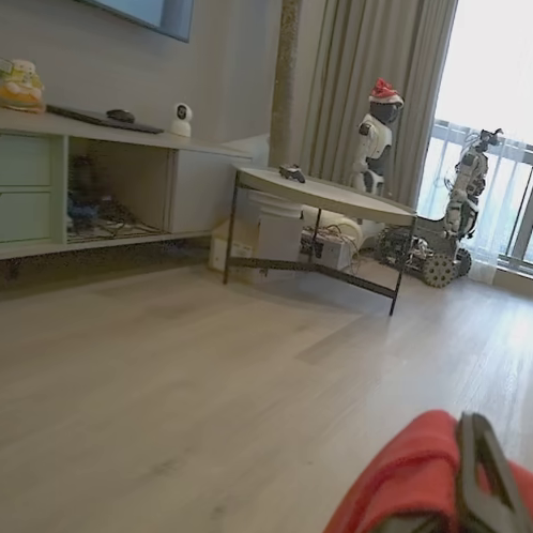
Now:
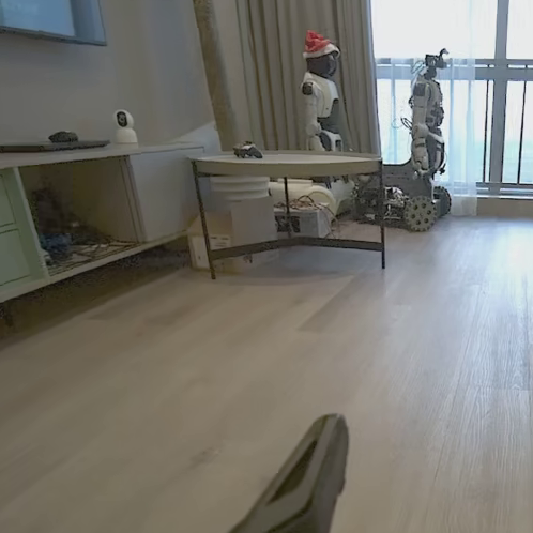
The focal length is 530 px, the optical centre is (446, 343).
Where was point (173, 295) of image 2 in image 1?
[180, 290]
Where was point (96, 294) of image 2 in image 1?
[106, 269]
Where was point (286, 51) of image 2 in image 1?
[354, 91]
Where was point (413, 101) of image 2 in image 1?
[459, 167]
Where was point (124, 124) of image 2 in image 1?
[182, 117]
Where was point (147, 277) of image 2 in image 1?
[159, 265]
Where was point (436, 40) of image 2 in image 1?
[495, 118]
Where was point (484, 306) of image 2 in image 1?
[476, 379]
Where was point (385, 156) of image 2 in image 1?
[420, 209]
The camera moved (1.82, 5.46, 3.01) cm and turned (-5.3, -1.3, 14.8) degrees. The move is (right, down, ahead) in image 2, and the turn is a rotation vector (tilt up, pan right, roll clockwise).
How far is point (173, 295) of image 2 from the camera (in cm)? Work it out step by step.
Same point in image 1: (180, 290)
Lens distortion: small
Corrected for the turn = (180, 290) rotated by (5.3, 1.3, -14.8) degrees = (182, 310)
Shift in y = 310 - 295 = 15 px
Pixels from centre = 310 - 343 = -33 px
Depth = (focal length * move down - pixels from centre * move ahead) / shift = (530 * 5.46 - (-33) * 3.01) / 15 = (2893.8 - (-99.33)) / 15 = 2993.13 / 15 = 199.5 cm
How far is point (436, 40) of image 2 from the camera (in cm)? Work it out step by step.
Same point in image 1: (495, 118)
Lens distortion: small
Corrected for the turn = (495, 118) rotated by (5.3, 1.3, -14.8) degrees = (441, 51)
Shift in y = 51 - 40 = 11 px
Pixels from centre = 51 - 343 = -292 px
Depth = (focal length * move down - pixels from centre * move ahead) / shift = (530 * 5.46 - (-292) * 3.01) / 11 = (2893.8 - (-878.92)) / 11 = 3772.72 / 11 = 343.0 cm
